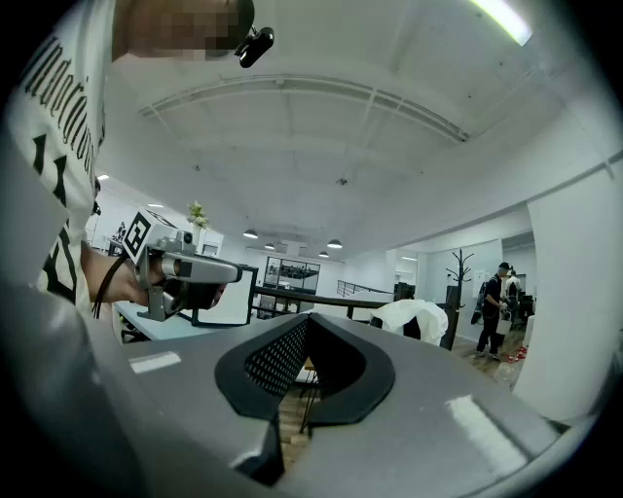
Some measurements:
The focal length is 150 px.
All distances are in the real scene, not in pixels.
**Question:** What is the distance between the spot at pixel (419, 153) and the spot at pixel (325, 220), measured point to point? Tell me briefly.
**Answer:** Straight line: 3.85 metres.

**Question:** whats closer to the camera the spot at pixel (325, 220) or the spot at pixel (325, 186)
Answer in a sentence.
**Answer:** I'd say the spot at pixel (325, 186).

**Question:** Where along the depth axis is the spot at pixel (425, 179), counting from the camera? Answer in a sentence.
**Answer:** I'd estimate 2.40 metres.

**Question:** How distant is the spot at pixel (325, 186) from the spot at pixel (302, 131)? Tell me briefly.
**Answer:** Roughly 1.68 metres.

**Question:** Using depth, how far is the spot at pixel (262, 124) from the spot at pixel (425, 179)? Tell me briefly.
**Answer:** About 3.37 metres apart.

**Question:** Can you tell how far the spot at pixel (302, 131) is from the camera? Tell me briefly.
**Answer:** Depth: 2.32 metres.

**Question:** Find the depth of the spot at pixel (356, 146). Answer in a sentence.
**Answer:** It's about 2.44 metres away.

